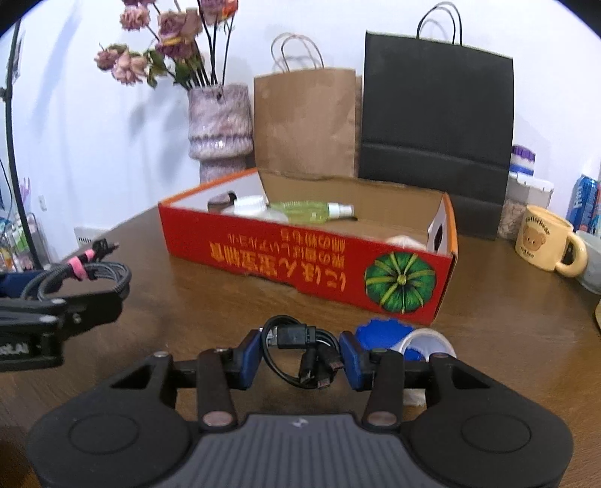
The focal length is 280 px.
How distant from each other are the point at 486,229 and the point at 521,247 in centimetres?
7.1

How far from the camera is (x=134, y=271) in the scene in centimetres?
30.7

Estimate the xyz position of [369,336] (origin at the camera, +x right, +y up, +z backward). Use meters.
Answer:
(0.049, -0.047, -0.193)

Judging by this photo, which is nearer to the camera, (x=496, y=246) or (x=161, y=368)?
(x=161, y=368)

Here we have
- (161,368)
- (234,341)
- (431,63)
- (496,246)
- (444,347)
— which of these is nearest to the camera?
(161,368)

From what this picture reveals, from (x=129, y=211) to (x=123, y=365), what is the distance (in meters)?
0.801

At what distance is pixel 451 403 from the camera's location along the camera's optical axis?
57 mm

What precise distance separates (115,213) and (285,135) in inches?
28.30

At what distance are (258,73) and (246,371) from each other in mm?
607

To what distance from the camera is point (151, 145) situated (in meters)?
0.647

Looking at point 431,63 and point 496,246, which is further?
point 496,246

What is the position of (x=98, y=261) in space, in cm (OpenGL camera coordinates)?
(-16.8, 0.8, -18.8)

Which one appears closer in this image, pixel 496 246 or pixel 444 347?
pixel 444 347

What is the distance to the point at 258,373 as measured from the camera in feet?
0.609

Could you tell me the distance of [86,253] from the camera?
0.586 feet

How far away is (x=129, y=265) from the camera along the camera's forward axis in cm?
32.1

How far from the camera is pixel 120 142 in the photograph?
26.37 inches

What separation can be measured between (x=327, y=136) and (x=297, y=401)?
1.430 ft

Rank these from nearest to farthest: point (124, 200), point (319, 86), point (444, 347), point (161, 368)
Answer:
point (161, 368) → point (444, 347) → point (319, 86) → point (124, 200)

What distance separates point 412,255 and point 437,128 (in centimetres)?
28.9

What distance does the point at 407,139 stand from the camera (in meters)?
0.380

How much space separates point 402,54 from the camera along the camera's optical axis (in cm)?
31.6

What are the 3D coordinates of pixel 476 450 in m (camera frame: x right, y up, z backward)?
(0.036, -0.036, -0.040)
